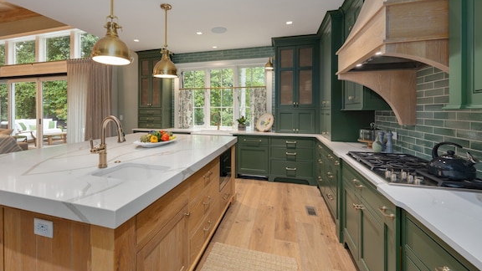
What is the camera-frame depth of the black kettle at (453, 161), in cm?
116.5
